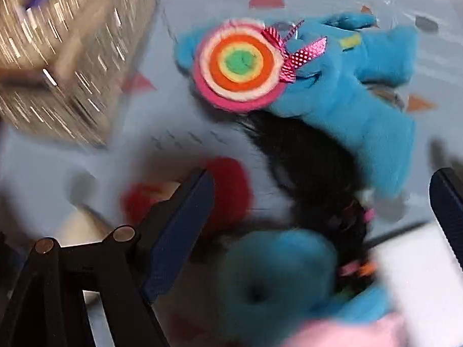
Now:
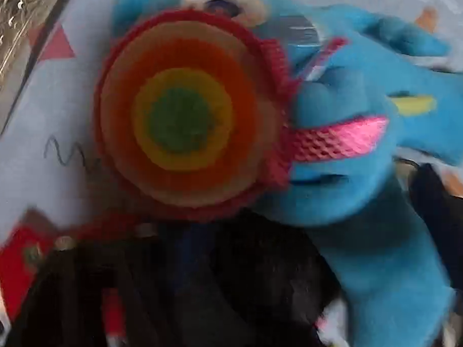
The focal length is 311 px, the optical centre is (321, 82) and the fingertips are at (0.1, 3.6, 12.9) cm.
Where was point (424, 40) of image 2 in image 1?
[356, 15]
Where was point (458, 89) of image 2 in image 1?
[385, 34]
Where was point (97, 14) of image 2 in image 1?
[163, 62]
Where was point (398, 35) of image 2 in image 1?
[340, 17]
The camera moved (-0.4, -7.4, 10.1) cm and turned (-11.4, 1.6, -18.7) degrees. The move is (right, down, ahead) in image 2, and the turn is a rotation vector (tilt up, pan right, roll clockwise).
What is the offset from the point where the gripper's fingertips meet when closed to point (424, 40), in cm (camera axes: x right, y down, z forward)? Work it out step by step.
Match in image 1: (356, 15)
Lens distortion: small
Corrected for the turn = (356, 15) rotated by (11.4, -1.6, 18.7) degrees = (380, -37)
Disparity in y = -37 - 40 = -77 px
Pixels from centre = -37 - 82 = -119 px
Depth = (focal length × move down - pixels from centre × move ahead) / disparity = (311 × (-7.4) - (-119) × 10.1) / (-77) = (-2301.4 - (-1201.9)) / (-77) = -1099.5 / (-77) = 14.3 cm
Right of the camera ≈ 4.9 cm
Down from the camera ≈ -2.0 cm
Offset = (right, down, depth) - fingertips = (4.9, -2.0, 14.3) - (0.1, 3.6, 12.9) = (4.8, -5.6, 1.4) cm
Between the fingers? no
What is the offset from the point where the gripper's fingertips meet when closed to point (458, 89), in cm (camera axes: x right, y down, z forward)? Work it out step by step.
Match in image 1: (385, 34)
Lens distortion: noticeable, but triangulation still works here
Corrected for the turn = (385, 34) rotated by (11.4, -1.6, 18.7) degrees = (402, -7)
Disparity in y = -7 - 89 = -96 px
Pixels from centre = -7 - 82 = -89 px
Depth = (focal length × move down - pixels from centre × move ahead) / disparity = (311 × (-7.4) - (-89) × 10.1) / (-96) = (-2301.4 - (-898.9)) / (-96) = -1402.5 / (-96) = 14.6 cm
Right of the camera ≈ 6.9 cm
Down from the camera ≈ 0.4 cm
Offset = (right, down, depth) - fingertips = (6.9, 0.4, 14.6) - (0.1, 3.6, 12.9) = (6.8, -3.2, 1.7) cm
Between the fingers? no
